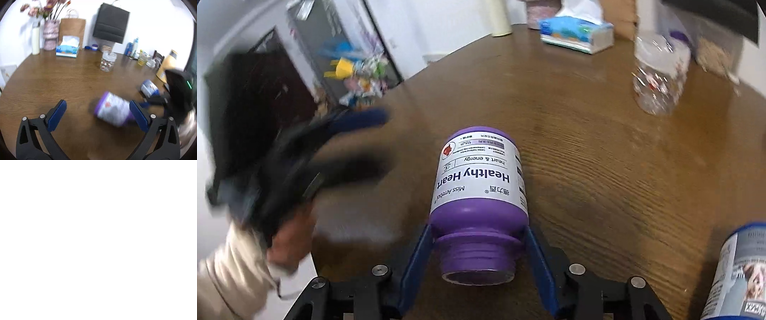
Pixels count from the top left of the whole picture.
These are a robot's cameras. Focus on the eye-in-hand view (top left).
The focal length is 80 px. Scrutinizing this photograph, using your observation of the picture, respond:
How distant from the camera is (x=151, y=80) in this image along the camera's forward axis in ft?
1.469

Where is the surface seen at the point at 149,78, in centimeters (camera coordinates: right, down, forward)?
(36.7, 0.3, 45.4)

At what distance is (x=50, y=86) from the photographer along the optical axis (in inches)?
8.35

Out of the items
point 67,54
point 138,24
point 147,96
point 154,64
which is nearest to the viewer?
point 147,96

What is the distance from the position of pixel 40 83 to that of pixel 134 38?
0.940 metres

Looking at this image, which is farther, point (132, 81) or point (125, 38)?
point (125, 38)

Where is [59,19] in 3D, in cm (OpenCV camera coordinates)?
(-27.8, -41.9, 36.8)

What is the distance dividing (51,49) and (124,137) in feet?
2.088

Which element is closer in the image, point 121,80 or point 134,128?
point 134,128

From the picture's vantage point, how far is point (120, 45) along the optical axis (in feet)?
2.443

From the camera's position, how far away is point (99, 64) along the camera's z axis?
16.73 inches

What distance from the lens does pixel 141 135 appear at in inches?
5.54

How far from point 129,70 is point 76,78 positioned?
1.131 ft

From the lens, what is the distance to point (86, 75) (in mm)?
306

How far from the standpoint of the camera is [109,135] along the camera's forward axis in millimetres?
138

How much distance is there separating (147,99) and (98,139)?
0.162 m

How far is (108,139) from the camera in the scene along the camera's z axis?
130 millimetres
